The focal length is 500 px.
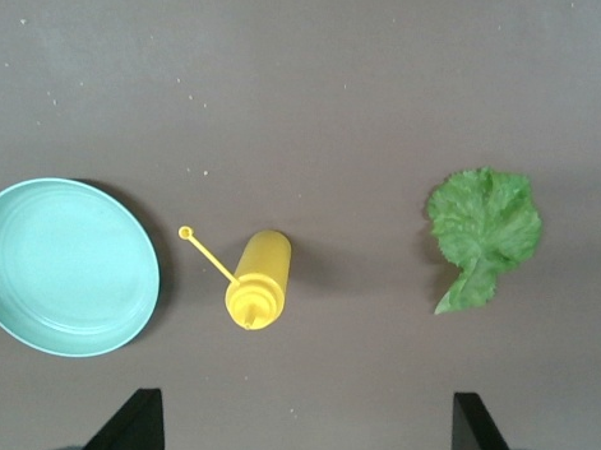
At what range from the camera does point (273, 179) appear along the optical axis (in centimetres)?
52.0

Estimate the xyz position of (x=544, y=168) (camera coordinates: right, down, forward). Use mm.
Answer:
(254, -59, 493)

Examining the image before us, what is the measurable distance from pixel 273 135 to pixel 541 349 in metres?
0.386

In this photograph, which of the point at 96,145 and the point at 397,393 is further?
the point at 397,393

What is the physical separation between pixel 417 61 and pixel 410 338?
0.301m

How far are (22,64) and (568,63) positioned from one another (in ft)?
1.780

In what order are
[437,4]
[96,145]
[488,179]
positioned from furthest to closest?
1. [96,145]
2. [488,179]
3. [437,4]

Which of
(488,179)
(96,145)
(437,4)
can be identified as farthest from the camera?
(96,145)

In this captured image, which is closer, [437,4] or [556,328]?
[437,4]

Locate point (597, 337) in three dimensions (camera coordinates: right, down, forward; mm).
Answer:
(340, 129, 534)

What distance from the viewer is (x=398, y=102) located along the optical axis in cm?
49.0

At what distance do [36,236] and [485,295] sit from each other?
489 mm

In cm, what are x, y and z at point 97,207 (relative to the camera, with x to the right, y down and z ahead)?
(-21.1, -1.9, 53.6)

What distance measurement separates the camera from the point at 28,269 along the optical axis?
0.563 meters

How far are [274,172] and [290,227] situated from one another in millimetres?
61

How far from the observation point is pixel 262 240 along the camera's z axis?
0.496 m

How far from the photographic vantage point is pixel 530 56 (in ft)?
1.530

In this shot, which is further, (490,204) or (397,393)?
(397,393)

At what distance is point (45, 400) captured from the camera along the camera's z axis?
61.3cm

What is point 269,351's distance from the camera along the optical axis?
22.53 inches

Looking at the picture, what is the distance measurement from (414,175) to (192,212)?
0.238 meters

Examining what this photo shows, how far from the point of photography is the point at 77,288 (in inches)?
22.26

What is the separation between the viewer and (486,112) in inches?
19.05
